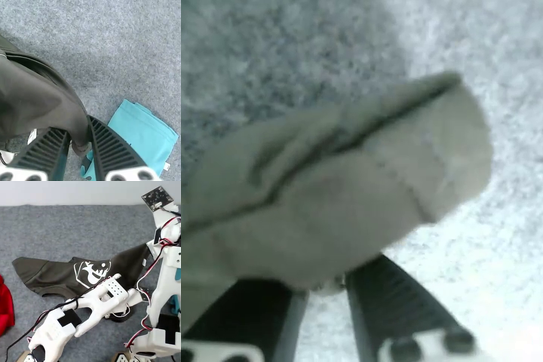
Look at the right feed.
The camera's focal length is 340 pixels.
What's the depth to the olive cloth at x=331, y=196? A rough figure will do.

About 9 cm.

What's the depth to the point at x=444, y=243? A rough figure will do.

About 13 cm.

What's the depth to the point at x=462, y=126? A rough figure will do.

About 9 cm.

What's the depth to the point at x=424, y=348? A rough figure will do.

About 7 cm.

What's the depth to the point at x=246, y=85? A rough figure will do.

About 9 cm.

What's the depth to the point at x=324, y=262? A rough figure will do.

About 10 cm.

